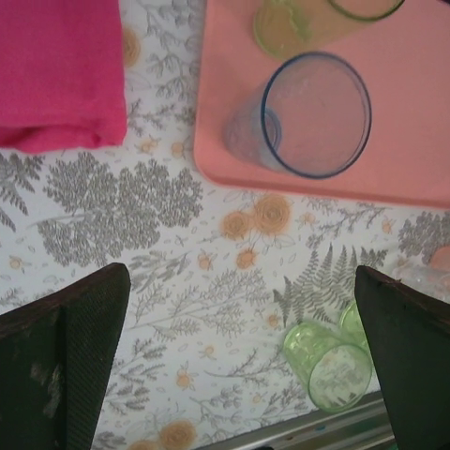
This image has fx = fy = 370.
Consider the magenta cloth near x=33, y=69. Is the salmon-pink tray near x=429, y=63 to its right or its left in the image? right
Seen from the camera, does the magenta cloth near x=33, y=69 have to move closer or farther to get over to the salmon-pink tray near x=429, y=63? farther
